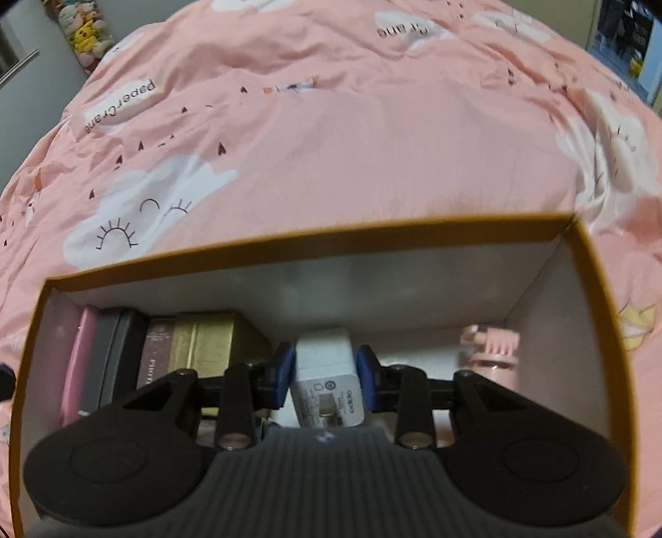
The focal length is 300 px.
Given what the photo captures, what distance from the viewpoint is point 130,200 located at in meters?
0.30

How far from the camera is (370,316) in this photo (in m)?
0.17

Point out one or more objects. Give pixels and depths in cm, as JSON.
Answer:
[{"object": "pink stick", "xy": [492, 346], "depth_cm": 14.8}, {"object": "orange box", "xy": [315, 240], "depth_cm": 11.5}, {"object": "white charger", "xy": [327, 381], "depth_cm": 11.8}, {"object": "pink duvet", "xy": [331, 145], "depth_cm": 24.0}]

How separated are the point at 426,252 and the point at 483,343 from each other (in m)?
0.07

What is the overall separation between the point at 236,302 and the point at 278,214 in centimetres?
7.6

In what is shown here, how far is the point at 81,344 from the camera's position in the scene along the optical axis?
155 mm

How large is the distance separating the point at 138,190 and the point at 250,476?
1.193ft

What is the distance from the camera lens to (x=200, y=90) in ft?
1.33

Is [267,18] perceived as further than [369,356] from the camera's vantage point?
Yes

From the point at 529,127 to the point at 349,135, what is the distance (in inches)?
6.73

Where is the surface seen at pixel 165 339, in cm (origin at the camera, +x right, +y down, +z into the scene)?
(-9.6, 3.7, 16.6)

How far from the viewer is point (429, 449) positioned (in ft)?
0.17

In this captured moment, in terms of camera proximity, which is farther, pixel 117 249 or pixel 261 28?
pixel 261 28

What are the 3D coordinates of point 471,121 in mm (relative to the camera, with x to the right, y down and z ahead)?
(126, -135, 223)

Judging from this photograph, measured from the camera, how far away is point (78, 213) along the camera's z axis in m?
0.31

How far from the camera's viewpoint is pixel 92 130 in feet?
1.40

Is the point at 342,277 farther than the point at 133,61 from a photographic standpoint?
No

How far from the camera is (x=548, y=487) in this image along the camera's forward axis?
0.03 m
